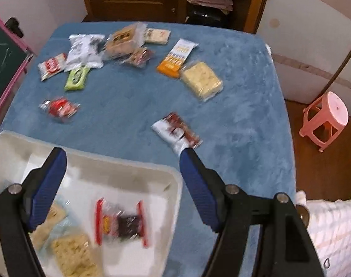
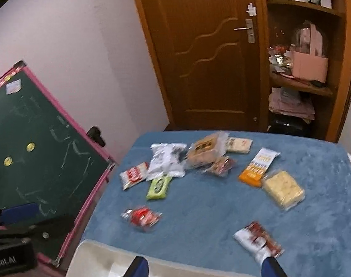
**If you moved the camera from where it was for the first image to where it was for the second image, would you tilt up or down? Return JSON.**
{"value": "up"}

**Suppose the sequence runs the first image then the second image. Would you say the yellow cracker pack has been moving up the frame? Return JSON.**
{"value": "no"}

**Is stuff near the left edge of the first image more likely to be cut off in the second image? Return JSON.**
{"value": "no"}

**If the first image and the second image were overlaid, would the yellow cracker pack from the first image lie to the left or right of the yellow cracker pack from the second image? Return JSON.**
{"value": "left"}

